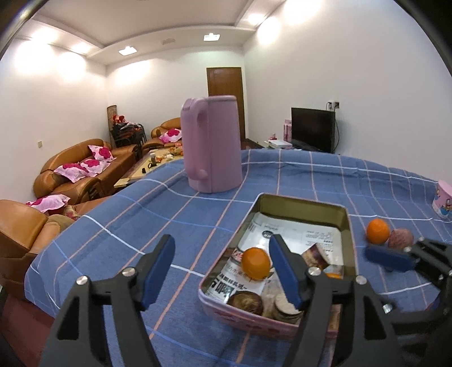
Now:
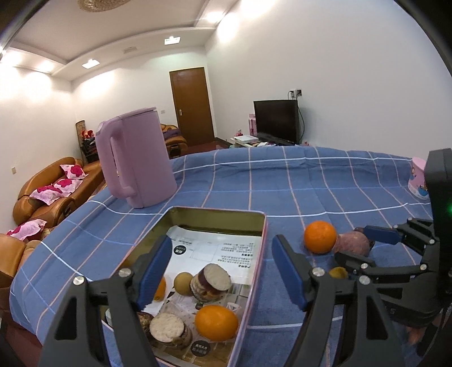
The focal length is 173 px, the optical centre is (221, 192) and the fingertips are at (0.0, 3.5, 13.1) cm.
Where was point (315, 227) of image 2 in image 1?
[376, 223]
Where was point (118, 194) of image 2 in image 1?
[194, 175]
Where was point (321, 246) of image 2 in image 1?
[381, 237]
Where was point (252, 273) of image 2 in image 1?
[338, 256]
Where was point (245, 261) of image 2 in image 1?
[328, 246]
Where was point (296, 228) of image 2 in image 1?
[357, 224]
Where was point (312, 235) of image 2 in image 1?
[375, 229]
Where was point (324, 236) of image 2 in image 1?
[383, 230]
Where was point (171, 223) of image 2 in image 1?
[258, 209]
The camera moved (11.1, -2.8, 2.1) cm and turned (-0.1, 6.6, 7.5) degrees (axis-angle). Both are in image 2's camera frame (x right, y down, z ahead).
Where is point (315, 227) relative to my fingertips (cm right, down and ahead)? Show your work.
Same point in image 1: (376, 223)
Lens distortion: too large to triangulate
Depth by eye ≈ 19.6 cm
Right of the camera ≈ 12.1 cm
Down from the camera ≈ 4.5 cm
From the fingertips = (right, down, depth) − fingertips = (12.1, 4.5, 19.6) − (0.0, 3.5, 13.1) = (12.1, 1.0, 6.5) cm
Is that point where the fingertips would close? no
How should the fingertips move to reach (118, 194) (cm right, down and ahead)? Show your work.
Same point in image 1: (194, 175)
Lens distortion: too large to triangulate
Depth by eye ≈ 30.1 cm
Right of the camera ≈ -20.4 cm
Down from the camera ≈ 0.3 cm
From the fingertips = (right, down, depth) − fingertips = (-20.4, 0.3, 30.1) − (0.0, 3.5, 13.1) = (-20.4, -3.2, 17.0) cm
Is that point where the fingertips would close? no
